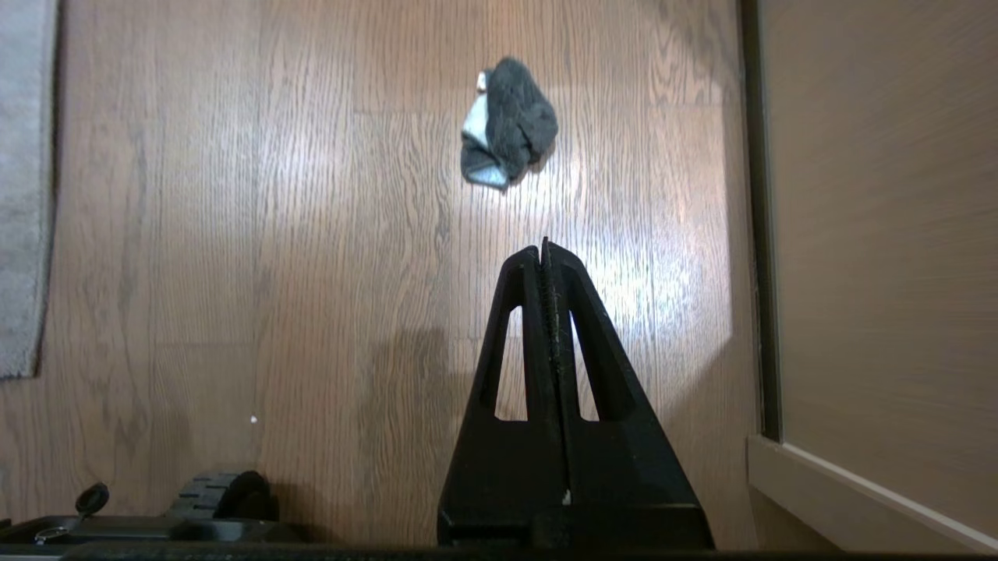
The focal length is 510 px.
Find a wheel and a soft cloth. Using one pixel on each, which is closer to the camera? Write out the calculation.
Wheel: pixel (220, 495), depth ≈ 51.5 cm
Soft cloth: pixel (511, 123), depth ≈ 57.9 cm
Compare the depths: 51.5 < 57.9
Answer: wheel
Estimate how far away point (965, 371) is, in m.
0.33
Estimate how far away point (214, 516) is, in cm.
50.0
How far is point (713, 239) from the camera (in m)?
0.63
